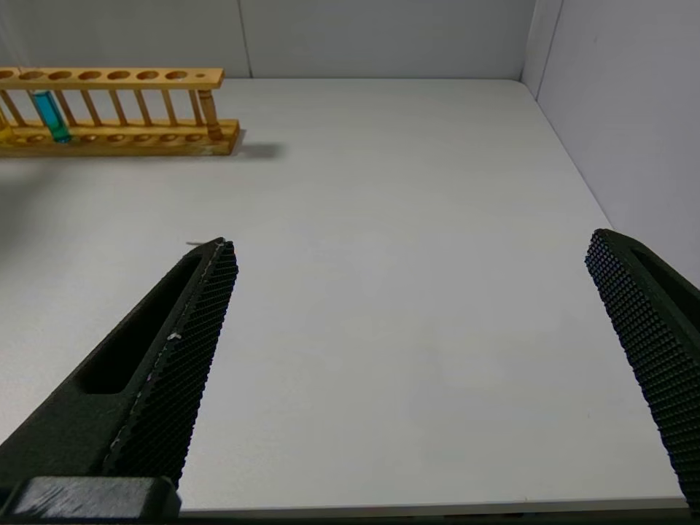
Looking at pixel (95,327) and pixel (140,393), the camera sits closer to pixel (140,393).
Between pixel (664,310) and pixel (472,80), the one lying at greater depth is pixel (472,80).
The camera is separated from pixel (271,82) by 30.7 inches.
